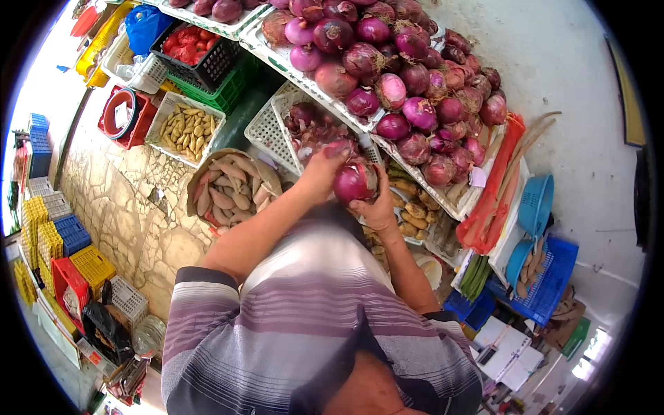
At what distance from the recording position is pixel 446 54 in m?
0.522

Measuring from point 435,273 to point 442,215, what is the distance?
1.431 ft

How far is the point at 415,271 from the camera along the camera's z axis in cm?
42.3

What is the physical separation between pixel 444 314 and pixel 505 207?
713mm

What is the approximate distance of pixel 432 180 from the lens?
55.3 centimetres

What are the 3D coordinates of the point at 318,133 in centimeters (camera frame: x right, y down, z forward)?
(-3.6, -27.8, 85.4)

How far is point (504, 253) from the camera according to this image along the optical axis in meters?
0.816

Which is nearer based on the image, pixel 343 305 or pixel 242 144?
pixel 343 305

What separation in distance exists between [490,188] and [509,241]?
436 mm

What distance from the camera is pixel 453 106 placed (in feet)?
1.461

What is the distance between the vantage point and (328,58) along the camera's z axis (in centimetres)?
43.9

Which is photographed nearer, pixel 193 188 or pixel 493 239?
pixel 493 239

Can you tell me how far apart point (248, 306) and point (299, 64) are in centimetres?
50.8

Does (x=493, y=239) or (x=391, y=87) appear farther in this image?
(x=493, y=239)

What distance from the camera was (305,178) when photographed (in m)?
0.405

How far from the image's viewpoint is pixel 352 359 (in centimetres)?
15.7

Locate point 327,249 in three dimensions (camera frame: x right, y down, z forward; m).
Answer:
(0.001, 0.082, 0.347)

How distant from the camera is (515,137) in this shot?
631mm

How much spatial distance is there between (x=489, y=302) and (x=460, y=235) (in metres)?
1.678

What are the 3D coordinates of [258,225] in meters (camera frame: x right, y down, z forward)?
(-0.123, 0.046, 0.367)

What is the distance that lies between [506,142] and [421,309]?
0.800 m

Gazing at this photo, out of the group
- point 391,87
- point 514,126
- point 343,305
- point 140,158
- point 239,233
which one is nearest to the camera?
point 343,305

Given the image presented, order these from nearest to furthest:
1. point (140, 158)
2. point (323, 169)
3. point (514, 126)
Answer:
point (323, 169)
point (514, 126)
point (140, 158)
